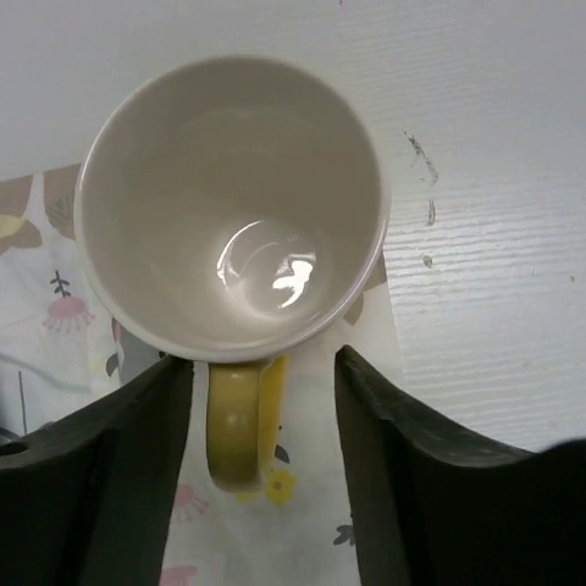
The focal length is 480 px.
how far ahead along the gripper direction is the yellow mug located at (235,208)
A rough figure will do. 5 centimeters.
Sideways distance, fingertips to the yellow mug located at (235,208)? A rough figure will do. Left by 1 centimeter.
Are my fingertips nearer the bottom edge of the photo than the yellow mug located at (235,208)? Yes.
